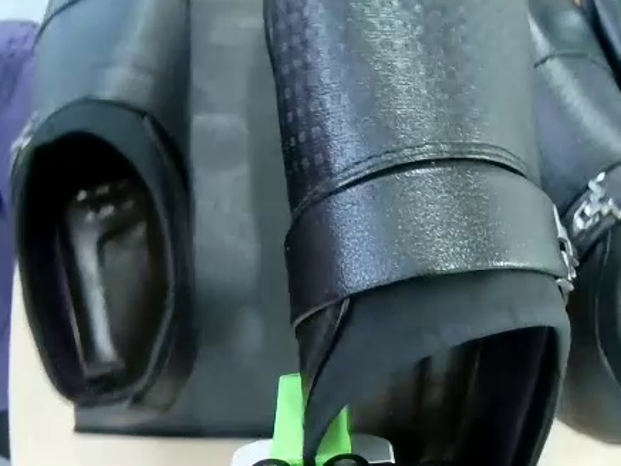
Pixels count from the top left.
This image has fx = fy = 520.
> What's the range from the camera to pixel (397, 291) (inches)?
3.8 in
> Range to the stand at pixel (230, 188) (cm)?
26.8 cm
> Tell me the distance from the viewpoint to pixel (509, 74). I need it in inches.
4.5 in
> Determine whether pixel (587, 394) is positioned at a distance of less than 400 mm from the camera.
Yes
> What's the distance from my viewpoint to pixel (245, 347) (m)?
0.266 m
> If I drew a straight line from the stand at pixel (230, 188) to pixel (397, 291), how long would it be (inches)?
7.2 in
